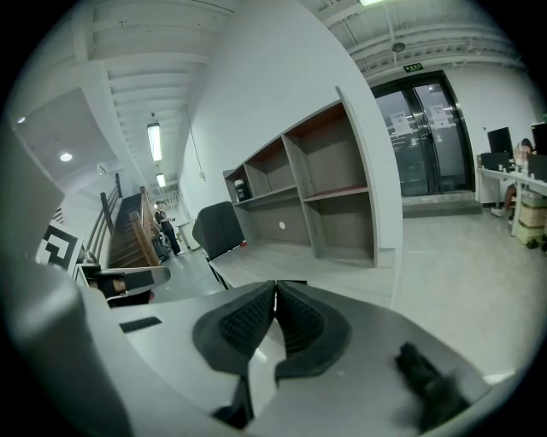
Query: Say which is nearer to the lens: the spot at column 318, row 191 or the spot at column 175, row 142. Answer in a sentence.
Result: It looks like the spot at column 318, row 191 is nearer.
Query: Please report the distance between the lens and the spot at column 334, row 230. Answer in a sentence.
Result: The camera is 22.4 inches from the spot at column 334, row 230.
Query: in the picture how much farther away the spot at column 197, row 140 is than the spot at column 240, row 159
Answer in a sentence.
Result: The spot at column 197, row 140 sits 20.9 inches further back.
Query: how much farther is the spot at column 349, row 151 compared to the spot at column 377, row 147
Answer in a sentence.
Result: I'd say 2.8 inches.
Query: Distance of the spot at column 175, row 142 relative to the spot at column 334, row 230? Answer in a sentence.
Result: The distance is about 139.7 inches.
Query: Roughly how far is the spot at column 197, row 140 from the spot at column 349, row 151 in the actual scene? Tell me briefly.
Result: Looks like 74.7 inches.
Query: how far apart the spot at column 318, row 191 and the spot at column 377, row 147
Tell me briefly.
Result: About 11.7 inches apart.
